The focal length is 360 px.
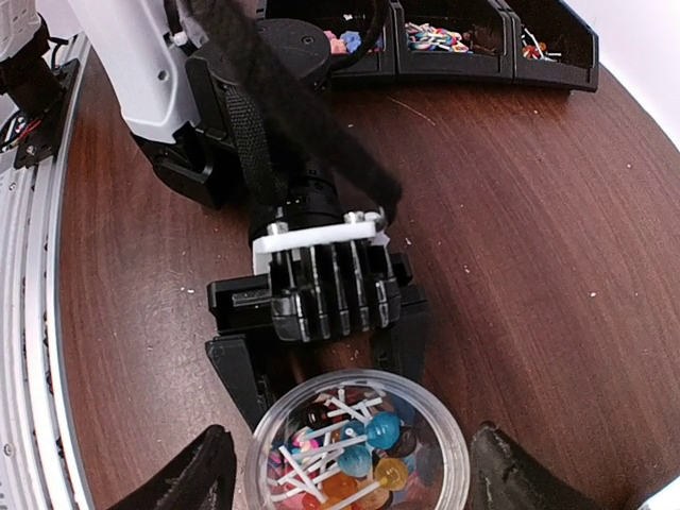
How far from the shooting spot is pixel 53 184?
0.287 m

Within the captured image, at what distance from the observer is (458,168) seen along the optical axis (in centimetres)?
28.8

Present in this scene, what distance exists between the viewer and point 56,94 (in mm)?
319

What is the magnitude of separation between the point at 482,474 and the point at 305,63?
165mm

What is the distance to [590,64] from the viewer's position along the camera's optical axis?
30.0 centimetres

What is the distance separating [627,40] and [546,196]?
0.353m

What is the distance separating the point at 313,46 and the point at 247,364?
0.484 ft

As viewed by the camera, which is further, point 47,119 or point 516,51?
point 47,119

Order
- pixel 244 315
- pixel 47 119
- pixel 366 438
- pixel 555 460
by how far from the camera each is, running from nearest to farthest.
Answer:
1. pixel 366 438
2. pixel 244 315
3. pixel 555 460
4. pixel 47 119

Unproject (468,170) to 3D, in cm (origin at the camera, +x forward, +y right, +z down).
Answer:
(28.8, 10.4, -6.9)

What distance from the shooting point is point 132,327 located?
0.753 feet

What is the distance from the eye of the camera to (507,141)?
0.304 metres

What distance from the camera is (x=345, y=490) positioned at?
12.3 centimetres

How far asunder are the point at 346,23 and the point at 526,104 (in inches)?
9.13

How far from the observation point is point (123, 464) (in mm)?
187

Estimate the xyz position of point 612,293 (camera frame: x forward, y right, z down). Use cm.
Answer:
(24.1, 22.1, 3.4)

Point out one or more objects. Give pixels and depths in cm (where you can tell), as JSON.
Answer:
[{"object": "clear jar", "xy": [356, 438]}, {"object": "candies", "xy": [342, 455], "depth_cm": 12.7}]

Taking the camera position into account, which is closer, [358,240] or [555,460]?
[358,240]
